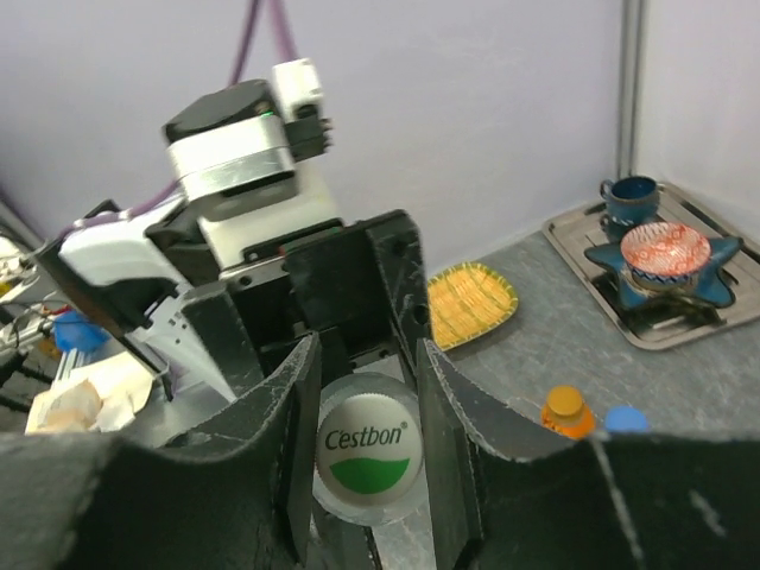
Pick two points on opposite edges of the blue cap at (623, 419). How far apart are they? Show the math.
Real size ~ 3.2 cm
Edges: (605, 419), (646, 419)
Apparent size = 646 - 605 = 41 px
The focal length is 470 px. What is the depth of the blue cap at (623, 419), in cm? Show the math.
Depth = focal length * real size / apparent size = 470 * 3.2 / 41 = 36.7 cm
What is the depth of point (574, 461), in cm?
4.0
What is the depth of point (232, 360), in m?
0.202
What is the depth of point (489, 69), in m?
0.757
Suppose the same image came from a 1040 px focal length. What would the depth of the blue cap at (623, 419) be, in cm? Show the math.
Depth = focal length * real size / apparent size = 1040 * 3.2 / 41 = 81.2 cm
